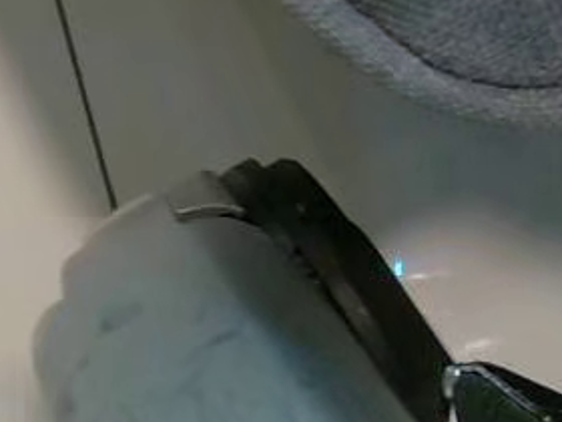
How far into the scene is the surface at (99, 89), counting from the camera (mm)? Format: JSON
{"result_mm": 441}

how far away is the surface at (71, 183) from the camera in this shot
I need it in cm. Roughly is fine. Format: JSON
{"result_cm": 42}

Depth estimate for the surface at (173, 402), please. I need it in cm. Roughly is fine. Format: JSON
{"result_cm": 14}

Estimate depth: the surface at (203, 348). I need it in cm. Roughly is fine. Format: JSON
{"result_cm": 15}

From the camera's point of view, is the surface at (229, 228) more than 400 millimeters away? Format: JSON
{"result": false}

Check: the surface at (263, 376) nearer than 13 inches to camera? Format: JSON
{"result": true}

